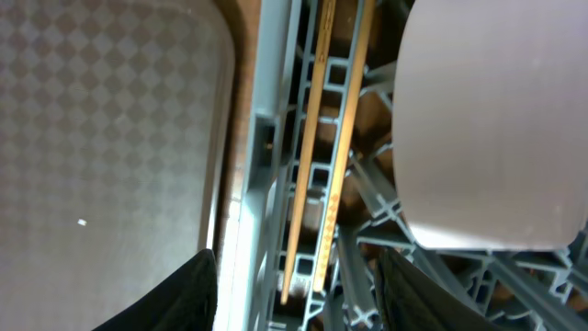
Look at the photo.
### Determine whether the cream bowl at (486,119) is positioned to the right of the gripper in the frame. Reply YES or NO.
YES

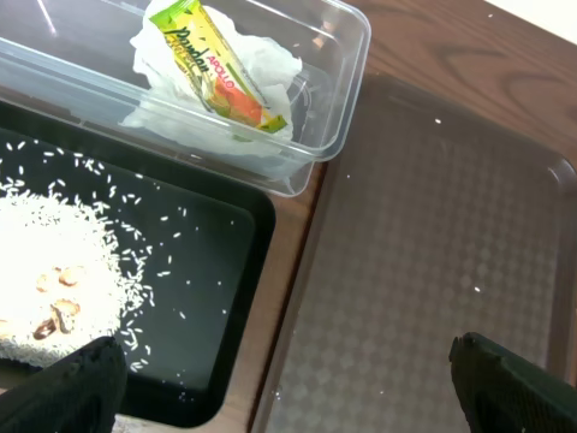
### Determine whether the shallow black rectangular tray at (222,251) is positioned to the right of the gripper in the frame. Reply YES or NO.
NO

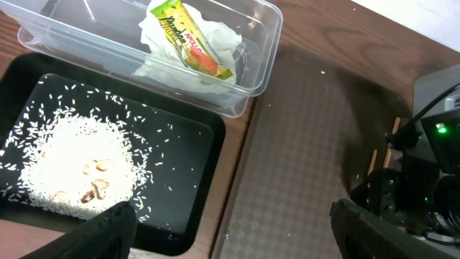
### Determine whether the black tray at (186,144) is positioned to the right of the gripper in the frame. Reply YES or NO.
NO

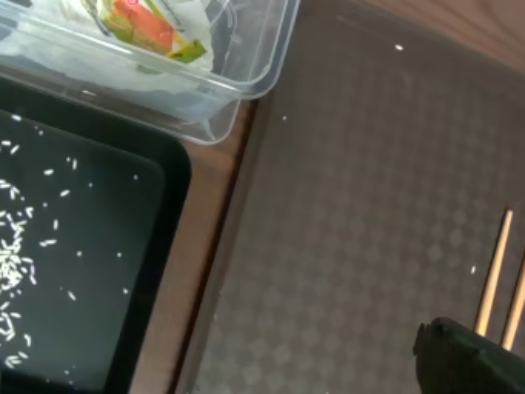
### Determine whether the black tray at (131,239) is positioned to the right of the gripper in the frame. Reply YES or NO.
NO

